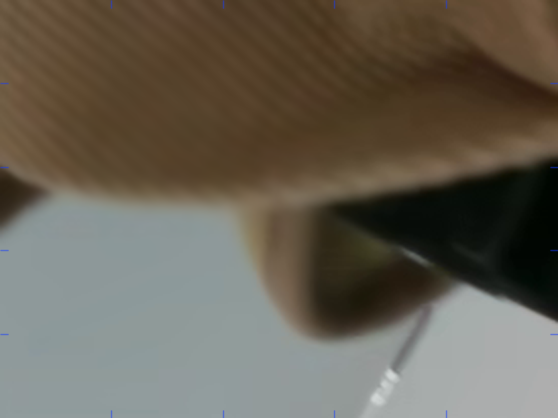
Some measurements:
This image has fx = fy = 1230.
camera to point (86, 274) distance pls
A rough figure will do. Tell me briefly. I'd say 68 centimetres.
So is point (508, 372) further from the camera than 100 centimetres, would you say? Nope.
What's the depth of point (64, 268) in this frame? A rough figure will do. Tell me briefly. Point (64, 268) sits about 67 centimetres away.
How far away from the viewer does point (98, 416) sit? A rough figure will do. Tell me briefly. The camera is 73 centimetres from point (98, 416).
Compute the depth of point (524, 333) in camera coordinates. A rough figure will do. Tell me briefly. Looks like 78 centimetres.
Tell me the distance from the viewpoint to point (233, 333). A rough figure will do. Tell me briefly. Approximately 76 centimetres.
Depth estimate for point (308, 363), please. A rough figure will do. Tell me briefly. 80 centimetres or so.
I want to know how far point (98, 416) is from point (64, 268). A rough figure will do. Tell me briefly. ~11 centimetres
